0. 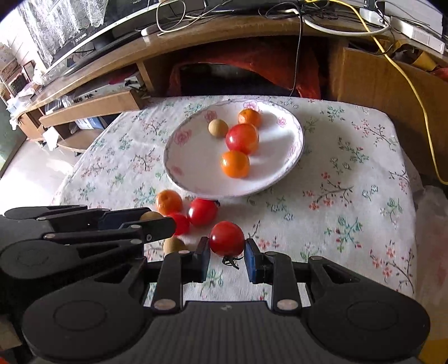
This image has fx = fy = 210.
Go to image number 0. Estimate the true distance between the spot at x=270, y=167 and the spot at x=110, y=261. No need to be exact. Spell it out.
twenty-one centimetres
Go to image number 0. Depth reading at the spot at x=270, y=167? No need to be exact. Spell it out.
twenty-five centimetres
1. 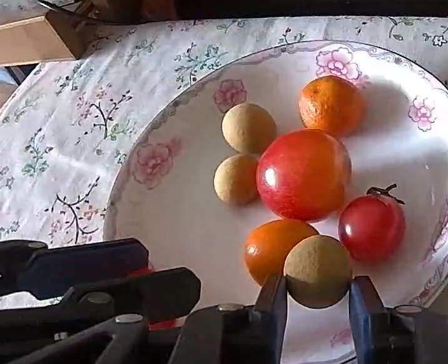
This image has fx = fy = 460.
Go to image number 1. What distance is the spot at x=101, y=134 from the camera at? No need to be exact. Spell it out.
thirty-four centimetres
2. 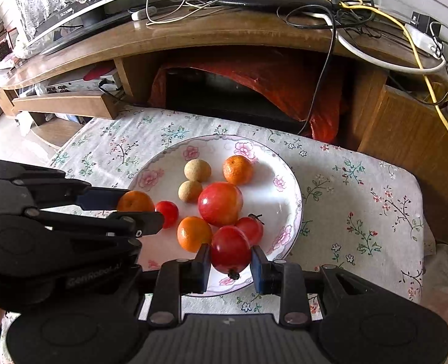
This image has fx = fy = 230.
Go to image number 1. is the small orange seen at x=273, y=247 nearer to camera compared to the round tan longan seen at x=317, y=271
no
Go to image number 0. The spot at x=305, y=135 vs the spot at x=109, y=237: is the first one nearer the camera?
no
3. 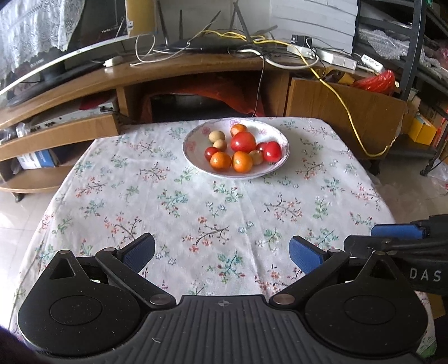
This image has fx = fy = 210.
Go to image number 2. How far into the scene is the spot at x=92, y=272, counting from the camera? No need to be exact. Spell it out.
eight centimetres
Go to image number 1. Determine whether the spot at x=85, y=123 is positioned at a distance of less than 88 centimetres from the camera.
yes
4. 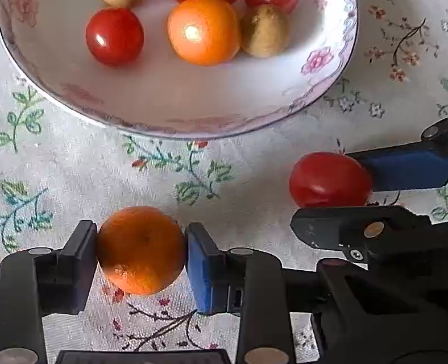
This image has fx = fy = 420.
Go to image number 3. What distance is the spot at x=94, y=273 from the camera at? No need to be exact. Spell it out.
eight centimetres
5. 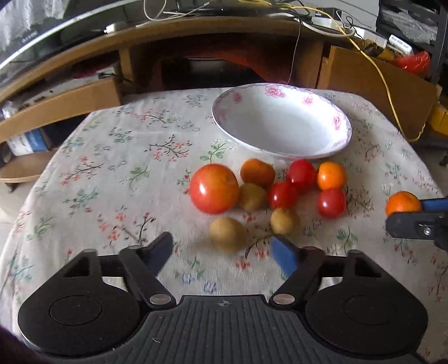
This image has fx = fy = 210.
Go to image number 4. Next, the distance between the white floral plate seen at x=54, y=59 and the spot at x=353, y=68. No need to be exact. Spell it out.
sixteen centimetres
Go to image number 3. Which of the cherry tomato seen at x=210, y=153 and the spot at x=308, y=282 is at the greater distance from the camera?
the cherry tomato seen at x=210, y=153
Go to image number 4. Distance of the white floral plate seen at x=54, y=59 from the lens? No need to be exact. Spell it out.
eighteen centimetres
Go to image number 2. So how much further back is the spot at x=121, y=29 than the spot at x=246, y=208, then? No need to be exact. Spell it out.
fourteen centimetres
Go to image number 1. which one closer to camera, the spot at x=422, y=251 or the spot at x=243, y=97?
the spot at x=422, y=251
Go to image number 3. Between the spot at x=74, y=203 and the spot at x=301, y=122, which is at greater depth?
the spot at x=301, y=122
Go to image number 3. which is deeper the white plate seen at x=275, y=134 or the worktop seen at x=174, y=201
the white plate
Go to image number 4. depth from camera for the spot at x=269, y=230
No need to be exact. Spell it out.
nineteen centimetres
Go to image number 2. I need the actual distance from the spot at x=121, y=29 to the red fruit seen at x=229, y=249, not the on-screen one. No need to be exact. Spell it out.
fifty-one centimetres
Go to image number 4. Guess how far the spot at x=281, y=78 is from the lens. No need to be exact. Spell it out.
twenty centimetres
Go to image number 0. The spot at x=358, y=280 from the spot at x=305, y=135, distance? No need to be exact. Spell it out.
twenty-six centimetres
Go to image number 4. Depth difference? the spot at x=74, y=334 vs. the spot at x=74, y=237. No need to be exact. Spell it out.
three centimetres
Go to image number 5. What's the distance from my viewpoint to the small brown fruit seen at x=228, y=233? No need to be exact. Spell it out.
fifteen centimetres
